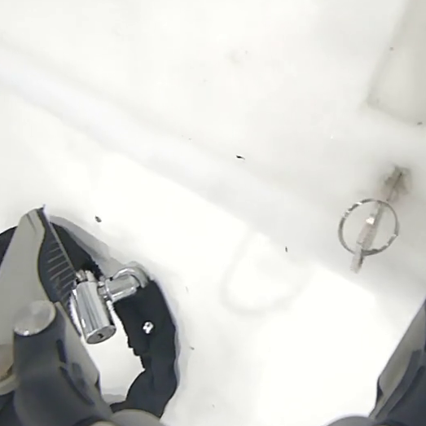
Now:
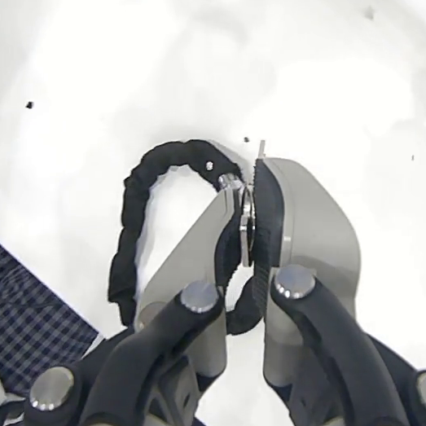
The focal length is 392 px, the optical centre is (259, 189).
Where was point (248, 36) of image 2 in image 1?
[67, 88]
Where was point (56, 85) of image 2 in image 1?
out of view
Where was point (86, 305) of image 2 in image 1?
hidden
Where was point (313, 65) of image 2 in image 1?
[150, 125]
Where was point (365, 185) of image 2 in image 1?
[243, 277]
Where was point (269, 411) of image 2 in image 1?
out of view
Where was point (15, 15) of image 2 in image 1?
out of view
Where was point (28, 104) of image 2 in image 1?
out of view
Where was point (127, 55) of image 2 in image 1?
out of view
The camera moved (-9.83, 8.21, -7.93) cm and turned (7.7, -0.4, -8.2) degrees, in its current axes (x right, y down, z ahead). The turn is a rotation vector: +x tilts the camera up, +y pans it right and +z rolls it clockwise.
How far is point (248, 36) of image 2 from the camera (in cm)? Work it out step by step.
Same point in image 1: (67, 88)
Lens distortion: small
Without the rotation = (67, 88) rotated by (-7.7, 0.4, 8.2) degrees = (88, 118)
Parallax in x = 88 - 248 = -160 px
Pixels from centre = 88 - 259 = -171 px
Depth = (focal length · move right - pixels from centre · move ahead) / parallax = (392 · (-9.83) - (-171) · (-7.93)) / (-160) = (-3853.36 - 1356.03) / (-160) = -5209.39 / (-160) = 32.6 cm
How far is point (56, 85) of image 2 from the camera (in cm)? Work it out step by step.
Same point in image 1: out of view, so can't triangulate
Depth by eye ≈ 43.9 cm
